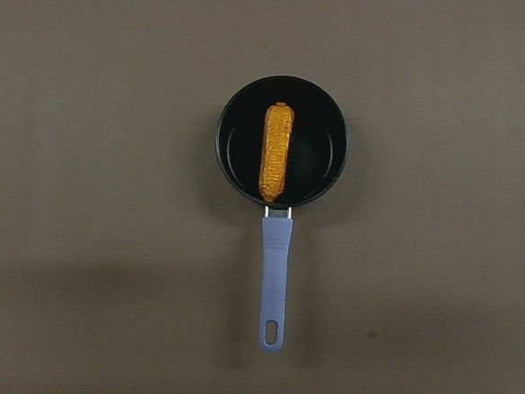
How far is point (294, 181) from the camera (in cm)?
86.8
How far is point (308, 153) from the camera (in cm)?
88.4
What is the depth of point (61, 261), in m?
0.86
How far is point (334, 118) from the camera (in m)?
0.86
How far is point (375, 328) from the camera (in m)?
0.85
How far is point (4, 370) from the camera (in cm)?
82.7
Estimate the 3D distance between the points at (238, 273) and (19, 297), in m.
0.30
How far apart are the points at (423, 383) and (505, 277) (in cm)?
18.6
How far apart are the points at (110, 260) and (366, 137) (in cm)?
40.2
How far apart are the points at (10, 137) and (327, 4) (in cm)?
49.8
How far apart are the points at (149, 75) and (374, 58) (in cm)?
32.8
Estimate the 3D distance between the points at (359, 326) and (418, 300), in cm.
8.9
